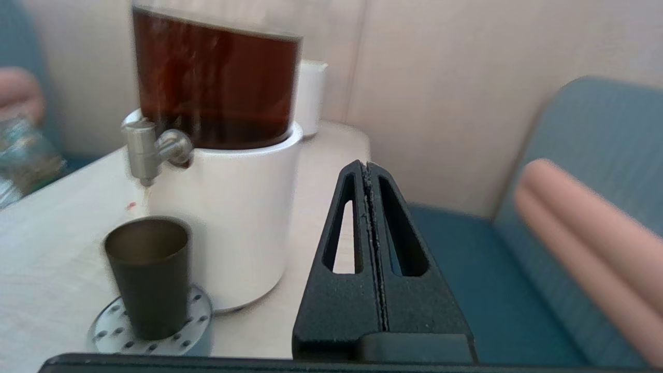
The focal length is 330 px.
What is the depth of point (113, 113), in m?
1.404
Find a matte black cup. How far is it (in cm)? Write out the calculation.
Pixel: (146, 245)
Edge pixels: (147, 217), (147, 340)
Size in pixels = 340 − 217 = 123 px
Real size ≈ 12.7 cm
Depth = focal length × real size / size in pixels = 330 × 12.7 / 123 = 34.1 cm
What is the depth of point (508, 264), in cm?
115.8
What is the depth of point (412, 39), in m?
1.210
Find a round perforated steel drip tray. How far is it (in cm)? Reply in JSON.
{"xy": [111, 338], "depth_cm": 34.2}
